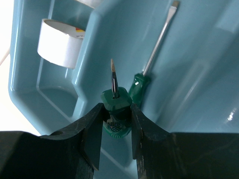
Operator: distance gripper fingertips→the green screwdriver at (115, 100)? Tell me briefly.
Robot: The straight-line distance between the gripper tips and the green screwdriver at (115, 100) is 1.8 cm.
